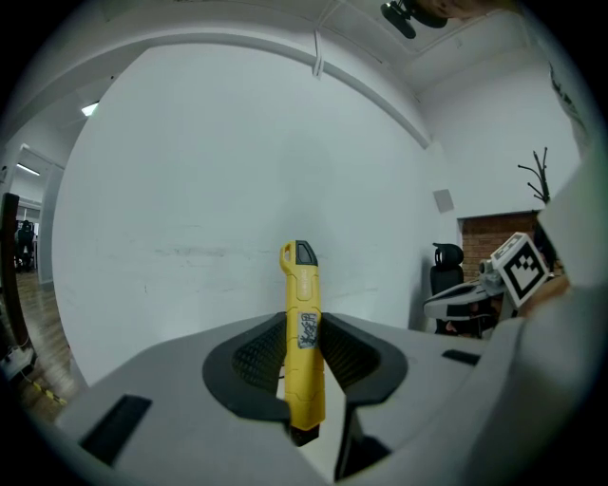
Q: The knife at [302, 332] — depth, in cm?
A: approximately 10.2 centimeters
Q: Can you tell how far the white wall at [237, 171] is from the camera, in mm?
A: approximately 387 millimeters
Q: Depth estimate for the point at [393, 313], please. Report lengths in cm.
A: approximately 69.3 centimeters
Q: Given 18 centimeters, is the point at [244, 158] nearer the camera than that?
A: no
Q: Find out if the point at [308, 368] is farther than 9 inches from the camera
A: no
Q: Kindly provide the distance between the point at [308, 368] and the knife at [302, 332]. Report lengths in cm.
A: approximately 3.0 centimeters
